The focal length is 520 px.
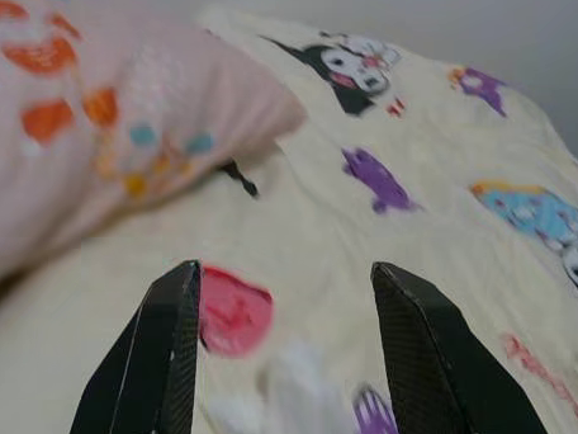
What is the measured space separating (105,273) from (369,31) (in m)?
0.750

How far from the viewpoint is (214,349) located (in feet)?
1.030

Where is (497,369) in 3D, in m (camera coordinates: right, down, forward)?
(0.031, 0.023, 0.079)

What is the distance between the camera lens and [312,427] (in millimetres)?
279

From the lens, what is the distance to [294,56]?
2.557 ft

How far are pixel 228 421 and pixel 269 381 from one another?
3.3 centimetres

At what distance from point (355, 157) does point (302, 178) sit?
0.117 meters

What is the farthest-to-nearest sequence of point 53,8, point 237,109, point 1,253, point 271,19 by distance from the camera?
point 271,19 → point 237,109 → point 53,8 → point 1,253

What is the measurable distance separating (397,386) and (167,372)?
46mm

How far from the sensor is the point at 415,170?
0.645 metres

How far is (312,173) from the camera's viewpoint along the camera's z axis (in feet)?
1.743

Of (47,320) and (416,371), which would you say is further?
(47,320)

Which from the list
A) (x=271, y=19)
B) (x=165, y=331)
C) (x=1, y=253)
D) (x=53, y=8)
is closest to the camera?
(x=165, y=331)

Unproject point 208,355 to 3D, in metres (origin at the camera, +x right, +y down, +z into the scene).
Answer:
(-0.049, 0.084, 0.308)

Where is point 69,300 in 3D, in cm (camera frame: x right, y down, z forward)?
(-13.0, 4.9, 29.3)

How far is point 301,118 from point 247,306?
198 mm

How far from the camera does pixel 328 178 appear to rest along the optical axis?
541 mm

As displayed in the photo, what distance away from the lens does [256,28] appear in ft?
2.671

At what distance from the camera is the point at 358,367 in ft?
1.130

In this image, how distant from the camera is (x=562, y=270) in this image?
567 mm

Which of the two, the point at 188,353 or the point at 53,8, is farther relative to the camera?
the point at 53,8

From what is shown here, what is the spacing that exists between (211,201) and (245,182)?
0.054 meters

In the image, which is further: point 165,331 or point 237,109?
point 237,109
